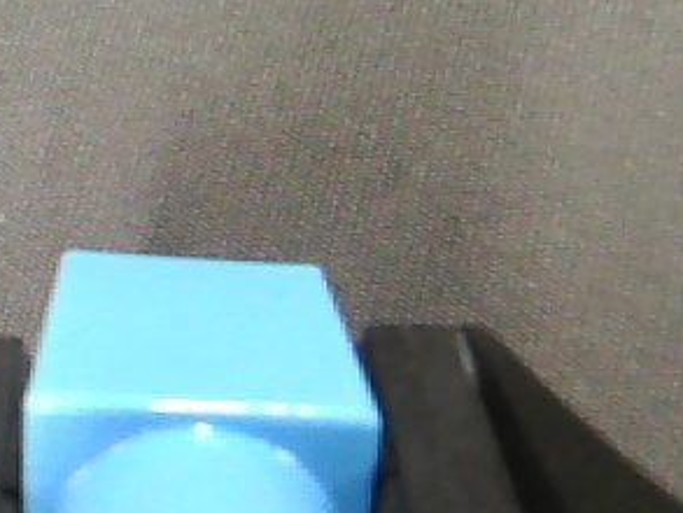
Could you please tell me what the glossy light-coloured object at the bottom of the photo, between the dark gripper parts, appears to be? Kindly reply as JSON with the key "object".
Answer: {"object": "light blue block"}
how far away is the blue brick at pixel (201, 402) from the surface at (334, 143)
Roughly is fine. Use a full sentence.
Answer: The Euclidean distance from the surface at (334, 143) to the blue brick at pixel (201, 402) measures 22 centimeters.
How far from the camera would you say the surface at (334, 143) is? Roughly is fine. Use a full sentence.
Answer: The scene depth at the surface at (334, 143) is 31 centimeters.
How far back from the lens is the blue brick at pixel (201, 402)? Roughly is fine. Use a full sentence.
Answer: In this image, the depth of the blue brick at pixel (201, 402) is roughly 9 centimeters.
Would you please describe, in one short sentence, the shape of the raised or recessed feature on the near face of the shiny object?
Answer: It has a rounded, circular outline, with its lower part cut off by the photo's edge.
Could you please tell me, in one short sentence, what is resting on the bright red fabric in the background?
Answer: The background fabric is actually a brownish grey rather than bright red, and no separate object is clearly resting on it beyond what is at the gripper.
